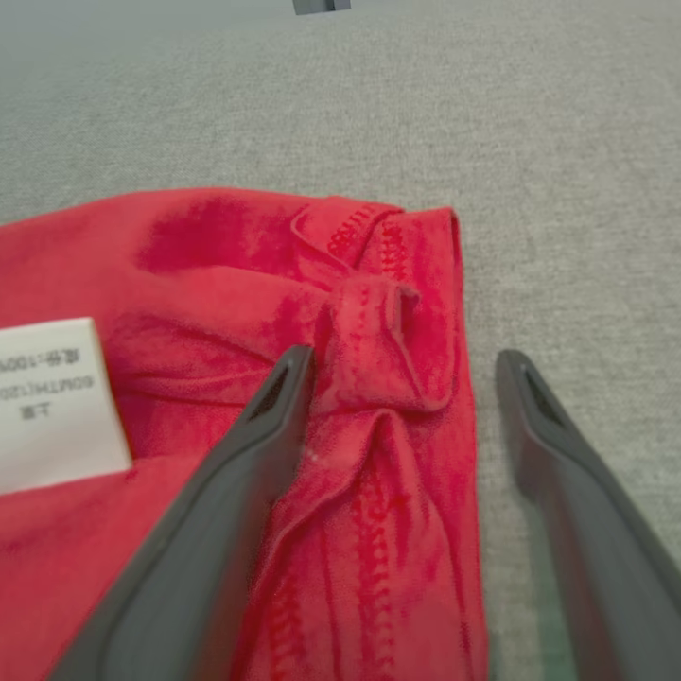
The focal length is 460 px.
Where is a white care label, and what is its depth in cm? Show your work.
Position in the image: (44, 438)
Edges: (24, 326), (54, 483)
Size in the image = √((54 - 24)² + (483 - 326)²) = 160 px
Actual size ≈ 3.0 cm
Depth = focal length × actual size / size in the image = 460 × 3.0 / 160 = 8.6 cm
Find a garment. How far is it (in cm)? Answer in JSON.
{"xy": [217, 275], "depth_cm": 10.6}
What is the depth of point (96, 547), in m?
0.082
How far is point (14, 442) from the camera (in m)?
0.081
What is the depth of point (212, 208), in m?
0.113
